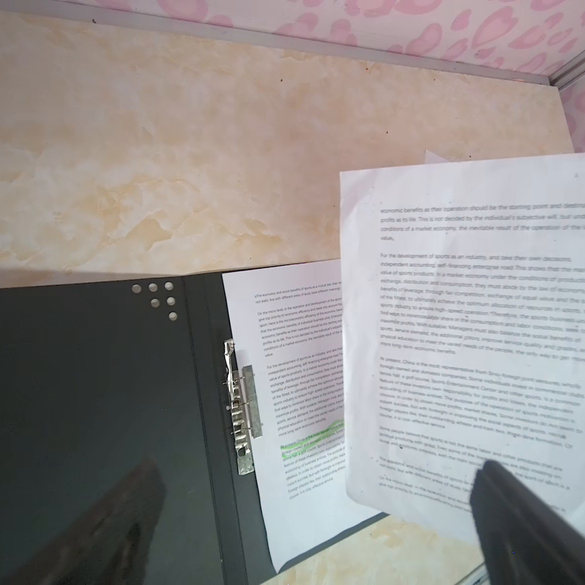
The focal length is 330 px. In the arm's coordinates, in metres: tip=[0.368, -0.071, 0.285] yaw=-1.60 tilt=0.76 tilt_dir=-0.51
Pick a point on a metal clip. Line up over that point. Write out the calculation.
Metal clip: at (239, 413)
Where the gripper would land: (208, 395)
Gap right in the picture ≈ 0.033 m
Gap up in the picture ≈ -0.019 m
Picture right, in the arm's axes = (cos(yaw), sin(yaw)) = (cos(-1.60), sin(-1.60)) = (-0.029, -1.000)
Picture up, in the arm's axes = (-sin(yaw), cos(yaw)) = (1.000, -0.029)
Move = gap right × picture right + gap up × picture up = 0.033 × (-0.029, -1.000) + (-0.019) × (1.000, -0.029) = (-0.020, -0.032) m
Goal = tip + move = (0.368, -0.071) + (-0.020, -0.032) = (0.348, -0.103) m
Distance to move = √((-0.020)² + (-0.032)²) = 0.038 m
Lined up already (within 0.02 m)? 0.038 ≥ 0.02, so no
